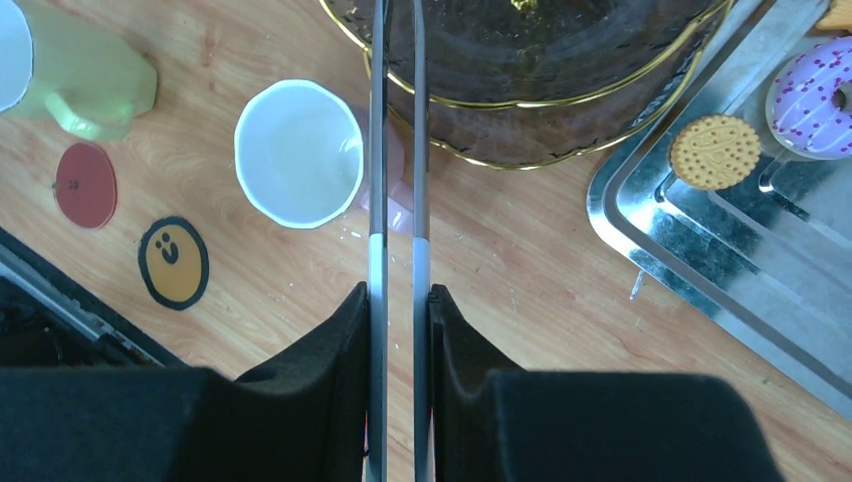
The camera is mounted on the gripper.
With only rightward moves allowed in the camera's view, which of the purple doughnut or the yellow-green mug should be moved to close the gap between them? the yellow-green mug
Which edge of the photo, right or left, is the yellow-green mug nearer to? left
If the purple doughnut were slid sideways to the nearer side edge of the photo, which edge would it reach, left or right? right
